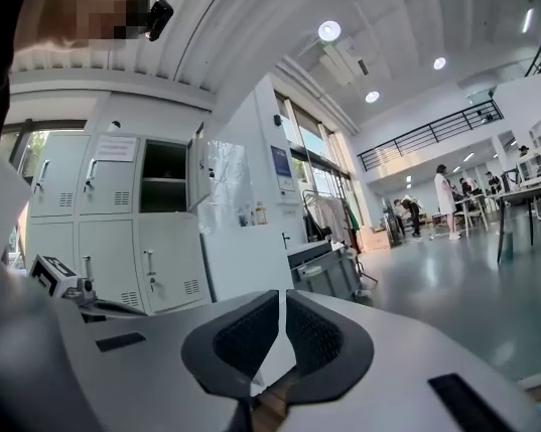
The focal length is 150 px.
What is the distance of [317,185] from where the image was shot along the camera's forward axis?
310.1cm

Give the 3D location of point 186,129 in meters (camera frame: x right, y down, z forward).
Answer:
(-0.836, -0.840, 1.301)

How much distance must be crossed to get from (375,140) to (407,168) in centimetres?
156.8

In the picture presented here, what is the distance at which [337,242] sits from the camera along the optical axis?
7.362 feet

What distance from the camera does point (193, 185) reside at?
0.73 m

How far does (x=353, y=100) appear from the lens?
12.741 ft

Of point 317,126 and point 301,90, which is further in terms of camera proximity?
point 317,126

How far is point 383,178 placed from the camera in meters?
4.28

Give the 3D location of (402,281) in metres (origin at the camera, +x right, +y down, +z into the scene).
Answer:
(1.616, 0.831, 1.402)

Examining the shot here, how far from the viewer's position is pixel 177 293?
2.042 feet

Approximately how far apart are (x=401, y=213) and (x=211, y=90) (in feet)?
18.01

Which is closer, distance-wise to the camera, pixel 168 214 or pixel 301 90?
pixel 168 214

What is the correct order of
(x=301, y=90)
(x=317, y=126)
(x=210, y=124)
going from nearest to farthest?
(x=210, y=124), (x=301, y=90), (x=317, y=126)

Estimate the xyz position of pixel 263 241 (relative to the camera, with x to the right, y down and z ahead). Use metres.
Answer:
(-0.045, 0.156, 0.938)

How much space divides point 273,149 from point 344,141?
3995 millimetres

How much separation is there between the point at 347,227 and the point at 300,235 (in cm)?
86.7

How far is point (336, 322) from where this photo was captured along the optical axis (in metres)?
0.06

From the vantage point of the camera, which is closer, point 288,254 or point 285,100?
point 288,254

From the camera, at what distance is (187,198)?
0.79 m

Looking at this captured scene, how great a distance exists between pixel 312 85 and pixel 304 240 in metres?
4.10

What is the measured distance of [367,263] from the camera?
258.6cm

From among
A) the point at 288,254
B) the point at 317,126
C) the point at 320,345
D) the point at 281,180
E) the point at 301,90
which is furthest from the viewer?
the point at 317,126

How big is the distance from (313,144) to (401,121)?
350.3 centimetres
